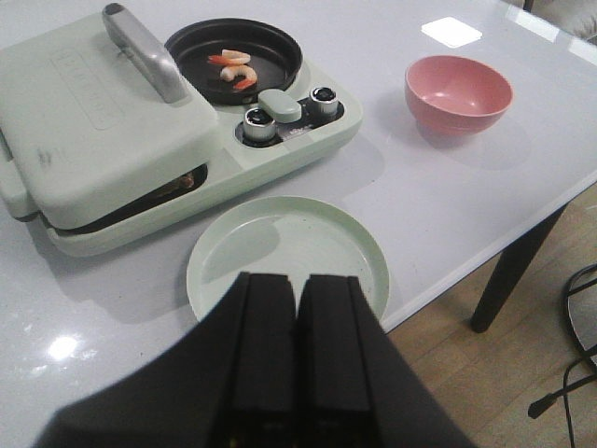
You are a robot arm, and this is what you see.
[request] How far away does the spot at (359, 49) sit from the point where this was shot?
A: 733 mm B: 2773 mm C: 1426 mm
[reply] A: 733 mm
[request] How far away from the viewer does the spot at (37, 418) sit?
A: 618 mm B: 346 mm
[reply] B: 346 mm
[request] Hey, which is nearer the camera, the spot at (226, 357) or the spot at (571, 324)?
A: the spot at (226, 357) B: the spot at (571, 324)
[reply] A: the spot at (226, 357)
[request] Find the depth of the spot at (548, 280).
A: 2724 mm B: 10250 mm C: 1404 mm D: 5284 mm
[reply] C: 1404 mm
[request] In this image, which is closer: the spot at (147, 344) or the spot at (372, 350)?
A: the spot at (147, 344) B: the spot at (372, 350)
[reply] B: the spot at (372, 350)
